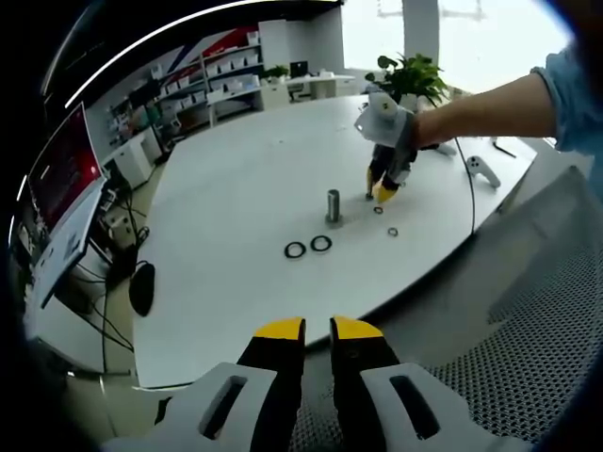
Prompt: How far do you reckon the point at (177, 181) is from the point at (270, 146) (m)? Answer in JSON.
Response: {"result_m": 0.352}

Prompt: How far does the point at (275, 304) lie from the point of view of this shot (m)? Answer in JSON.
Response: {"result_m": 0.269}

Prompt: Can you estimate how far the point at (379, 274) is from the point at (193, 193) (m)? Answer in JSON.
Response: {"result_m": 0.514}

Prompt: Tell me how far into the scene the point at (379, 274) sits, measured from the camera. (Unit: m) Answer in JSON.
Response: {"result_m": 0.285}

